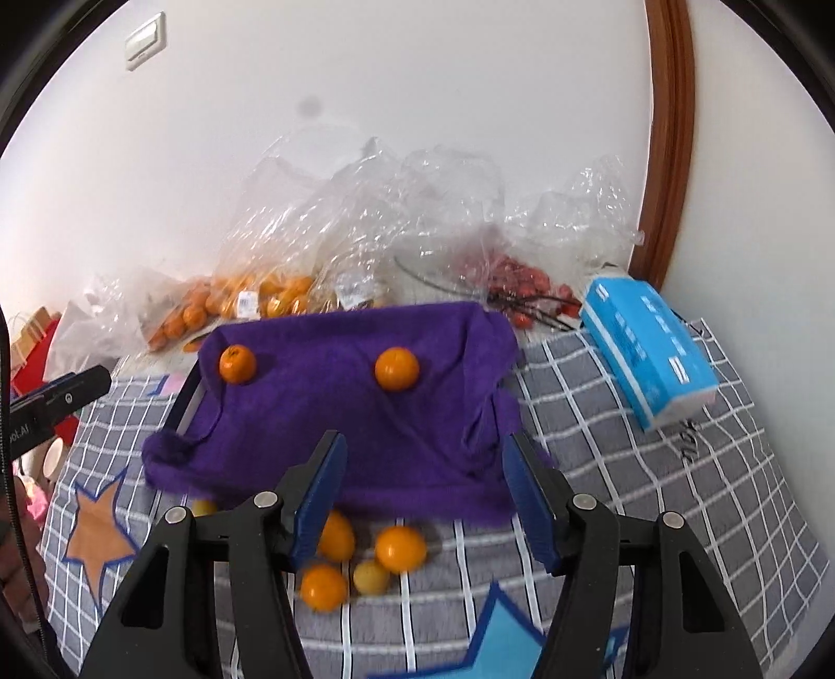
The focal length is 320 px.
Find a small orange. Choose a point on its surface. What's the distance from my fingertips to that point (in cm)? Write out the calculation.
Where the fingertips would meet: pixel (426, 444), depth: about 12.9 cm
Small orange: pixel (395, 369), depth: about 28.4 cm
Ahead = object depth - fingertip depth = 28.4 - 12.9 = 15.5 cm
Right of the fingertips: about -2.6 cm
Down from the fingertips: about -2.5 cm
Straight-line distance = sqrt(ahead^2 + right^2 + down^2) = sqrt(15.5^2 + (-2.6)^2 + (-2.5)^2) = 15.9 cm
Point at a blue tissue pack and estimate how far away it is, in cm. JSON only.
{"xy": [653, 356], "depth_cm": 22.3}
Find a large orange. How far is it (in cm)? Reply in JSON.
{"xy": [323, 588], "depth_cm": 15.9}
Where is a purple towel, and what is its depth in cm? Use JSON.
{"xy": [424, 451], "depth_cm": 25.0}
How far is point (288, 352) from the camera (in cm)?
34.8
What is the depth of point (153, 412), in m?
0.296
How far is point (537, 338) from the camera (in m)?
0.336
